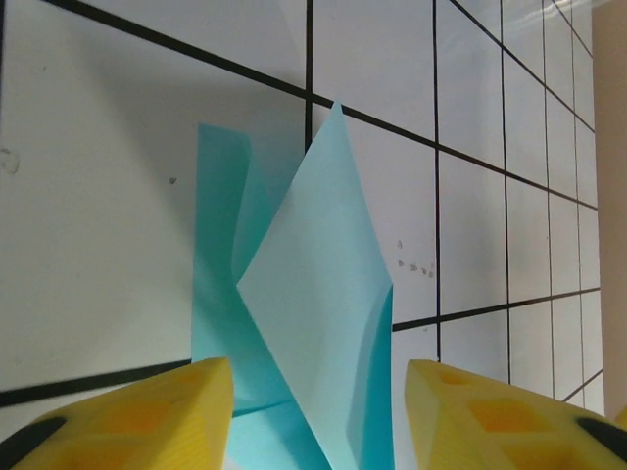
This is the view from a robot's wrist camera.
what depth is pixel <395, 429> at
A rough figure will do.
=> 19 cm or so.
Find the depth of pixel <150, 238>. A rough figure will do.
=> The camera is 11 cm from pixel <150, 238>.
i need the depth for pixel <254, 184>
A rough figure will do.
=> I'd say 14 cm.
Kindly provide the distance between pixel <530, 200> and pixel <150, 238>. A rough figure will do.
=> Around 32 cm, point to point.
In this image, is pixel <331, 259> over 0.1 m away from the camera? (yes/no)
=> Yes
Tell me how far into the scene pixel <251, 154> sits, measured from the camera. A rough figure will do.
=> Roughly 14 cm from the viewpoint.
